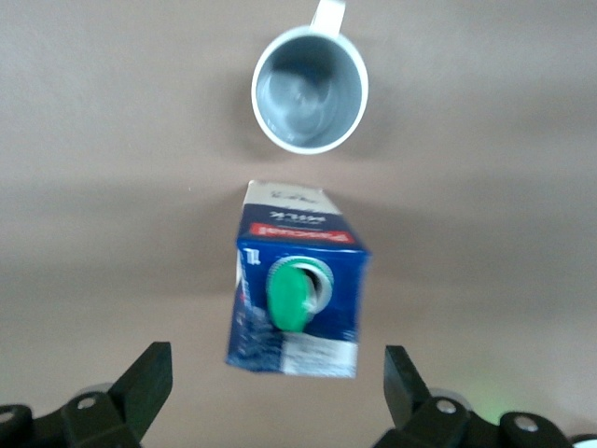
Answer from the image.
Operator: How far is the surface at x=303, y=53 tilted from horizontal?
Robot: about 82 deg
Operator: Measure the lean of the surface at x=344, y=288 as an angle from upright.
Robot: about 85 deg
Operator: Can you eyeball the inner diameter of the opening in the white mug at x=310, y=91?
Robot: about 8 cm
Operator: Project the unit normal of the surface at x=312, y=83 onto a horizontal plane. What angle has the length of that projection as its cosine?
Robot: about 85 deg
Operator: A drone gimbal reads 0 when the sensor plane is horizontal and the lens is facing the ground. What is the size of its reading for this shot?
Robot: about 16 deg
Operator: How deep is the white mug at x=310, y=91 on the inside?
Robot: about 9 cm
